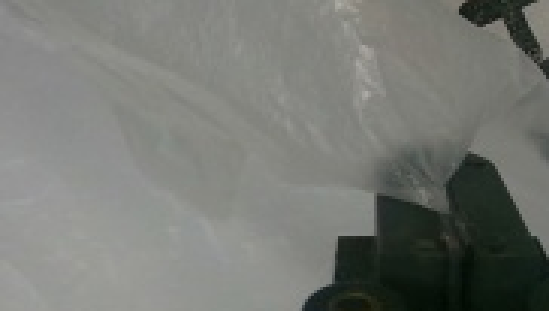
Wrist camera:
Q: Give me the range from the camera to the spot at pixel (188, 176). Use cm.
A: Maybe 24.9 cm.
Q: Camera distance of the spot at pixel (194, 161), in cm?
A: The camera is 24.5 cm from the spot at pixel (194, 161).
Q: depth of the spot at pixel (10, 61)
Use cm.
A: 27.8 cm, roughly.
Q: Camera distance of the spot at pixel (279, 224), in cm?
A: Around 24.0 cm.
